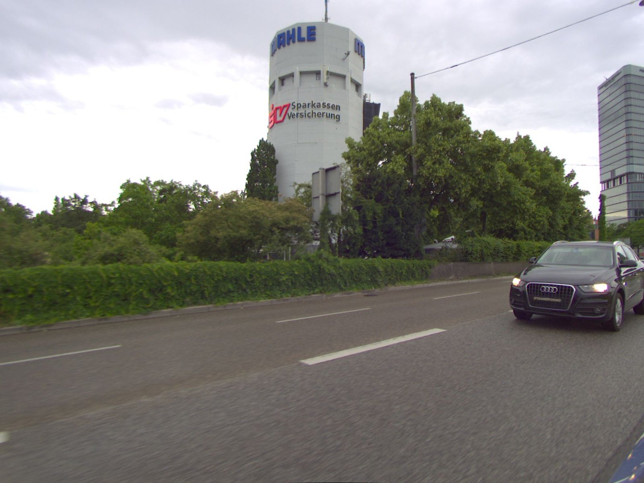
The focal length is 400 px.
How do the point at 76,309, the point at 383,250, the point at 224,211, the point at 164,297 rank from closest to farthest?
the point at 76,309 → the point at 164,297 → the point at 224,211 → the point at 383,250

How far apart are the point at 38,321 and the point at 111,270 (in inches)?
72.2

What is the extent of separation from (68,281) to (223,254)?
6.03 m

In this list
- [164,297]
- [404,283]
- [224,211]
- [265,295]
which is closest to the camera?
[164,297]

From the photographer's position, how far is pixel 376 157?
23.0 meters

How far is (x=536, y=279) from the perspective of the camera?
23.9 feet

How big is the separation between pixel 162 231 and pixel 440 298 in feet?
123

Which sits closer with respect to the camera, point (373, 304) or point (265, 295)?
point (373, 304)

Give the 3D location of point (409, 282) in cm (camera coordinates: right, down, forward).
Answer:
(378, 170, 1723)

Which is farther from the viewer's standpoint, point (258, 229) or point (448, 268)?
point (448, 268)

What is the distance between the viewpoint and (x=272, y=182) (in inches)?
2212

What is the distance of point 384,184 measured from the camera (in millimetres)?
18882

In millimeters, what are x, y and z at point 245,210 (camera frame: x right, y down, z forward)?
(-2603, -1008, 13675)

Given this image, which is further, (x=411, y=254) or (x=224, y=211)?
(x=411, y=254)

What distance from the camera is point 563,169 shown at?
38.4m

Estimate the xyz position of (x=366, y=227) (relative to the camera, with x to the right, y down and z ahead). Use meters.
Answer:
(2.20, -0.65, 19.46)

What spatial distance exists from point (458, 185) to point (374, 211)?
5.49m

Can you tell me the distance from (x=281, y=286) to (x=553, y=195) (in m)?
33.1

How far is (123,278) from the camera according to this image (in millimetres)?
10164

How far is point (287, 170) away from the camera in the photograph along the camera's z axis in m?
58.5

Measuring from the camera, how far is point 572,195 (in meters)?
43.3

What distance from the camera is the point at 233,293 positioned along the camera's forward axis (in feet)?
39.5

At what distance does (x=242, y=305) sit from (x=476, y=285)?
34.0ft
